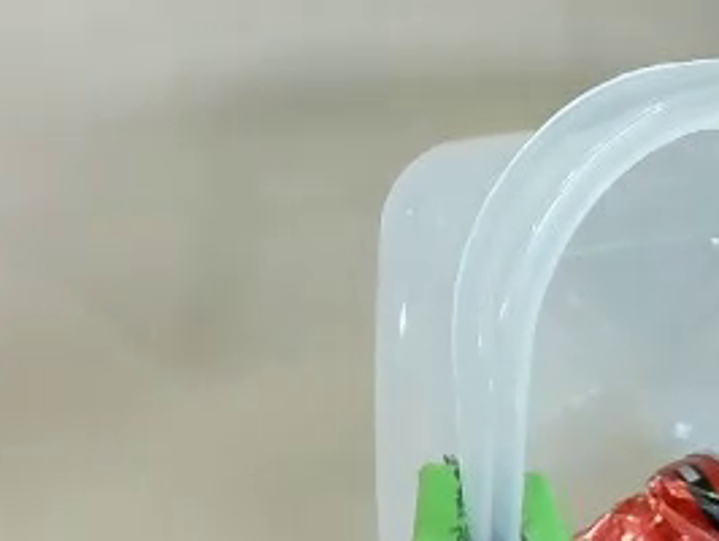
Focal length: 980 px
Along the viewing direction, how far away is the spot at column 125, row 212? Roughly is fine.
32 cm

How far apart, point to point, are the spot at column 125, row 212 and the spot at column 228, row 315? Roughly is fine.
5 cm

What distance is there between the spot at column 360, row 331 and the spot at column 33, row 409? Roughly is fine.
12 cm

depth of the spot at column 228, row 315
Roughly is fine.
34 cm

